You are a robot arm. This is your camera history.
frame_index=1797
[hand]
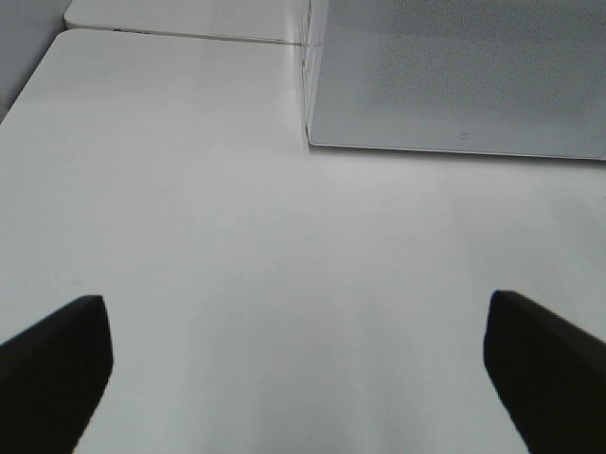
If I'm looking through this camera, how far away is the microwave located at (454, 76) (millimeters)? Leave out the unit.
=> 475
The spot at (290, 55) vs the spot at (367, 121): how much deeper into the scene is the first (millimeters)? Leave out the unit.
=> 196
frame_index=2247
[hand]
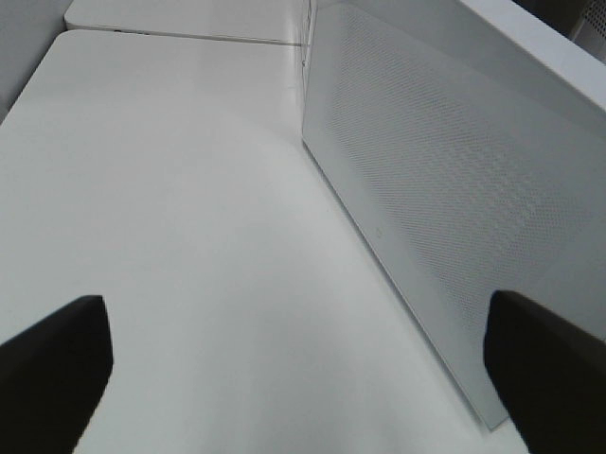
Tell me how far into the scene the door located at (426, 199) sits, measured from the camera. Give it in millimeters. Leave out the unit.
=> 358
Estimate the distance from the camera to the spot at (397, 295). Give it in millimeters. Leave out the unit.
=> 428
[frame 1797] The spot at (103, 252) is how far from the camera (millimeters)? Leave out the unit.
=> 441
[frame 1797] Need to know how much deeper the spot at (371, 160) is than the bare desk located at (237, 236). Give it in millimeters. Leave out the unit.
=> 86
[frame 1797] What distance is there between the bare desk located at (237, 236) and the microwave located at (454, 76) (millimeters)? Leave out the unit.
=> 272
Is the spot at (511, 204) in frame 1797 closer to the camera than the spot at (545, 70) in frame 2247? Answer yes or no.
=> no
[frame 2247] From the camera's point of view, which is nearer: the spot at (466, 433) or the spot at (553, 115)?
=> spot at (553, 115)
